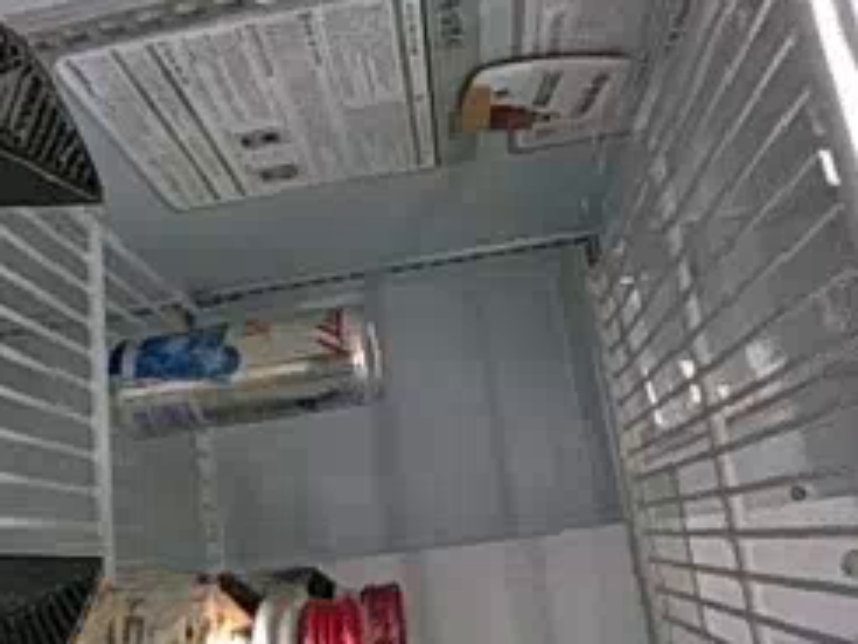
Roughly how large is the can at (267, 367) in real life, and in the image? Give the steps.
True size ≈ 13.0 cm
Opposite edges: (115, 389), (375, 353)
Size in pixels = √((375 − 115)² + (389 − 353)²) = 262 px
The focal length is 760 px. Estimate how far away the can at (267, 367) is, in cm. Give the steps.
Distance from the camera = focal length × true size ÷ size in pixels = 760 × 13.0 ÷ 262 = 37.7 cm
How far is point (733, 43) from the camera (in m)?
0.25
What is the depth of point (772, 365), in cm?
26.7
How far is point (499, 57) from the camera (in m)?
0.31
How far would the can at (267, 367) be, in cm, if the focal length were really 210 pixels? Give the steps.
Distance from the camera = focal length × true size ÷ size in pixels = 210 × 13.0 ÷ 262 = 10.4 cm
